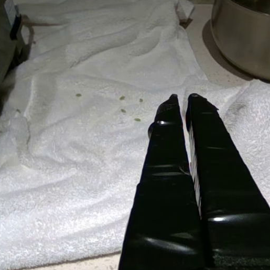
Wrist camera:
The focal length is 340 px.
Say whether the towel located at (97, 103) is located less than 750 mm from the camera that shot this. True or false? true
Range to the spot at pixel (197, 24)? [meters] roughly 0.597 m
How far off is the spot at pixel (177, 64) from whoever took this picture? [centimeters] roughly 51.8 cm
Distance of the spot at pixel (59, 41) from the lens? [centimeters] roughly 56.0 cm
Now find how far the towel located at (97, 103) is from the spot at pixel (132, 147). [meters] roughly 0.092 m
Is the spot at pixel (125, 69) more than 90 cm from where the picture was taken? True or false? false
